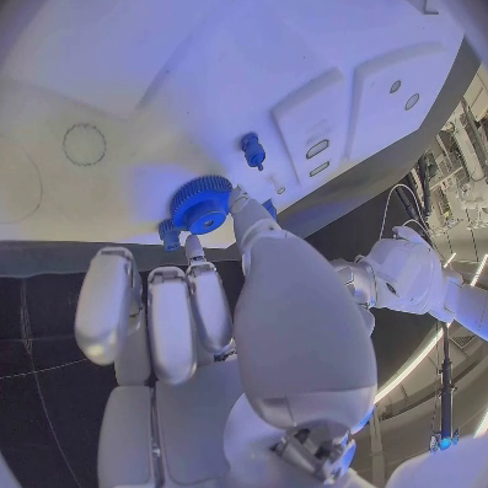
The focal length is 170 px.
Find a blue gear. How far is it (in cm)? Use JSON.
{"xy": [200, 205], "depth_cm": 13.1}
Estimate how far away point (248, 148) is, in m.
0.10
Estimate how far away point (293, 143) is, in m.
0.11
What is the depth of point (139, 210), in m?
0.12
